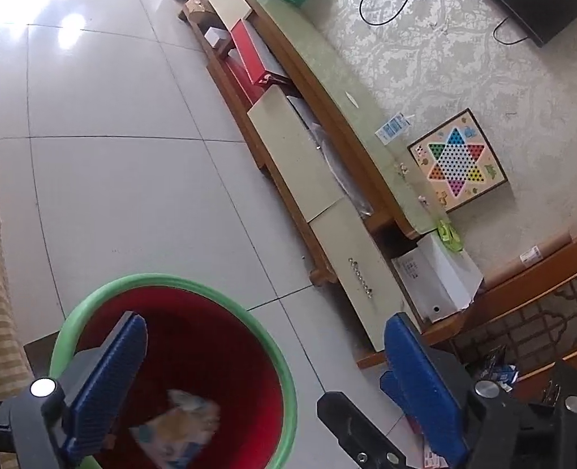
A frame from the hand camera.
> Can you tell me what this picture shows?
A tilted view of a tiled room with a gripper above a round bin, a long low cabinet along the wall, and a colourful star-patterned game board.
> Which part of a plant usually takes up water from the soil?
The roots
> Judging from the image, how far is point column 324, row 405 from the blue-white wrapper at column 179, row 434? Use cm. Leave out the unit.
27.4
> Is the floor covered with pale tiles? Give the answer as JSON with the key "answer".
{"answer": "yes"}
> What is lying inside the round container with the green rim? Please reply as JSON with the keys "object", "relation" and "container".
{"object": "crumpled pale wrapper", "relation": "in", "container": "round red bin with a green rim"}
